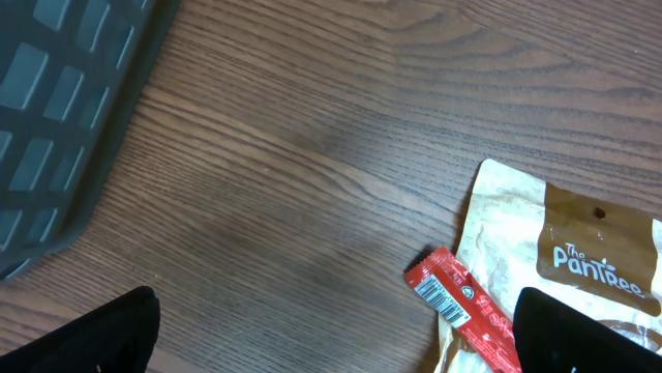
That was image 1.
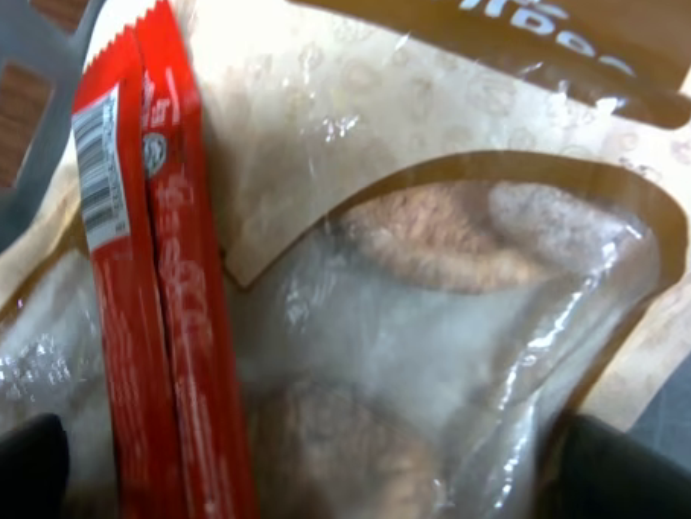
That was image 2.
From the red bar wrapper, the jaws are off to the right as seen in the photo.
